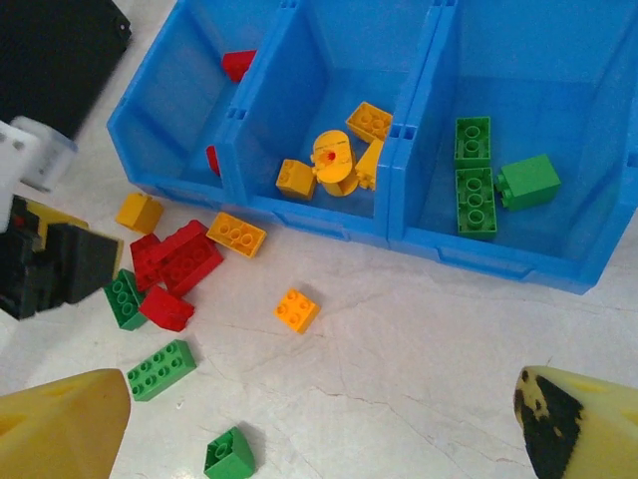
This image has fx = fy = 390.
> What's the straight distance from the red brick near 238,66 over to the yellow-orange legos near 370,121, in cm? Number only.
20.1
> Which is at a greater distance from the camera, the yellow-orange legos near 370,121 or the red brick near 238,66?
red brick
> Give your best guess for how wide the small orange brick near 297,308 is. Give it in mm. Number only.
35
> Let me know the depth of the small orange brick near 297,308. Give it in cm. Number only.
36.8
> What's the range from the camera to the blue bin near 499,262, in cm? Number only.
30.3
